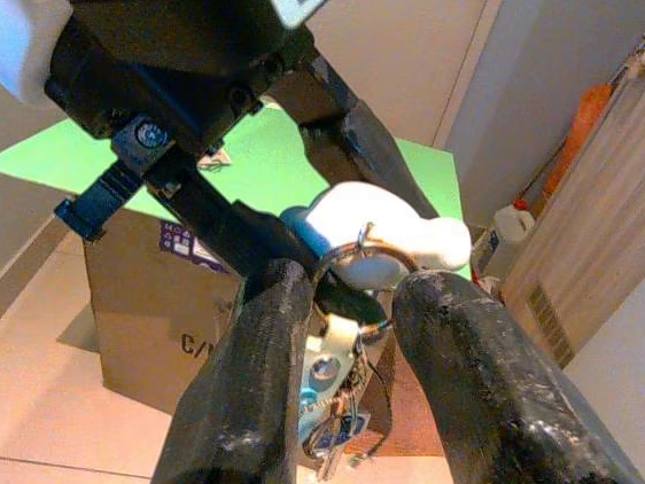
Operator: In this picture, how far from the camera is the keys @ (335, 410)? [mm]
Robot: Around 126 mm.
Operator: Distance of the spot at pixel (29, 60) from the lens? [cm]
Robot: 10.3 cm or so.
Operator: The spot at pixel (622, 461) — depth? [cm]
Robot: Looks like 5.5 cm.
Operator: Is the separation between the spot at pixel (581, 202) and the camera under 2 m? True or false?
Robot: true
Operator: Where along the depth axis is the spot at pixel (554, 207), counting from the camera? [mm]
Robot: Somewhere near 1120 mm.
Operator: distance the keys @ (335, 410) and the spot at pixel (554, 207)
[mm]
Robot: Estimated: 1148 mm.
